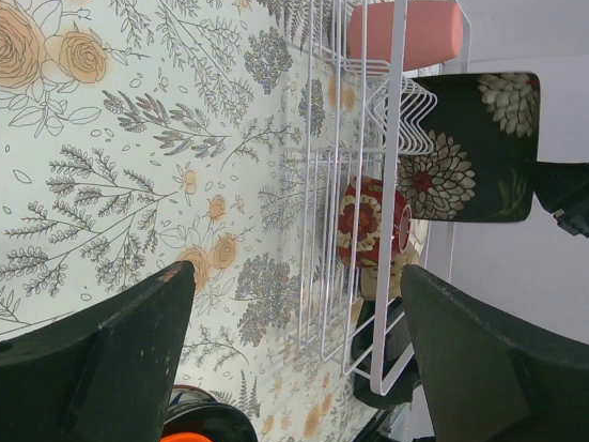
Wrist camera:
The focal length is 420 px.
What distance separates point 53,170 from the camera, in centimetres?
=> 22.0 centimetres.
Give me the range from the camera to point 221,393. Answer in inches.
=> 14.4 inches.
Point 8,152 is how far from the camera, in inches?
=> 7.9 inches.
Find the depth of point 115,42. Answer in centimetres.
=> 24.2 centimetres.
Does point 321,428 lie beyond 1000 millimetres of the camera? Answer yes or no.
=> No.
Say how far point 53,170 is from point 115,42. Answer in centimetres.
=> 8.3 centimetres.
